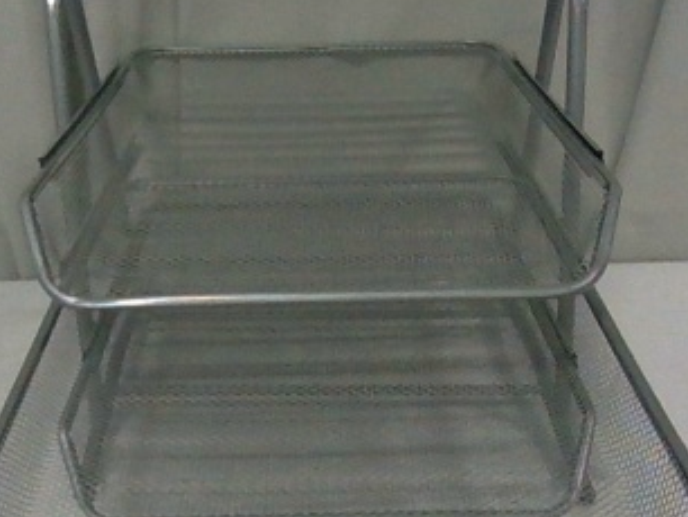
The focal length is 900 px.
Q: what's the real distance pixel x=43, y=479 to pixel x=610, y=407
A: 24.0cm.
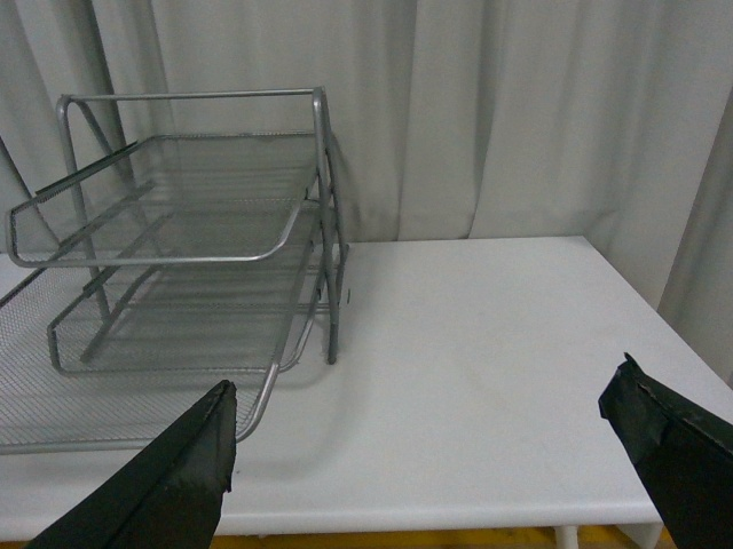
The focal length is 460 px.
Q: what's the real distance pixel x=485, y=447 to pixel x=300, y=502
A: 16.5cm.
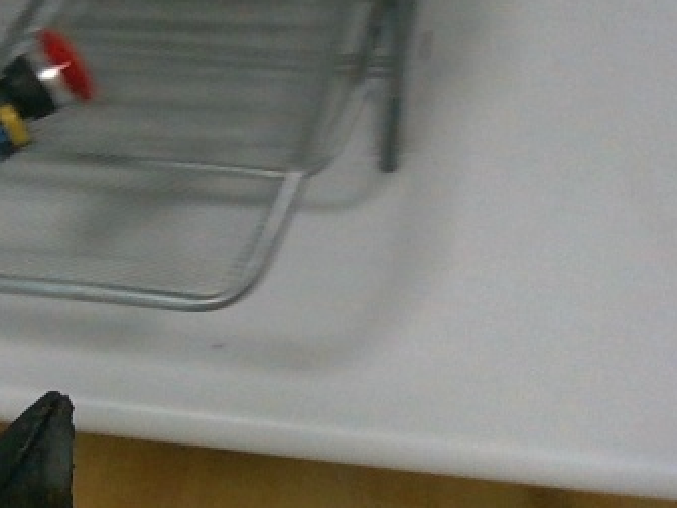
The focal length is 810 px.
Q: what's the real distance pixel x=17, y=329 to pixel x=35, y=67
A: 13.2cm.
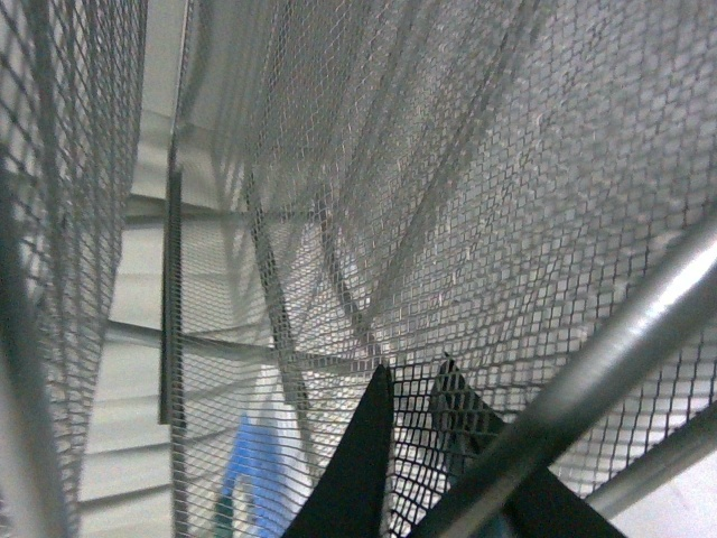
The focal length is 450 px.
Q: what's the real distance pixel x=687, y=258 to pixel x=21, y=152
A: 17.0cm.
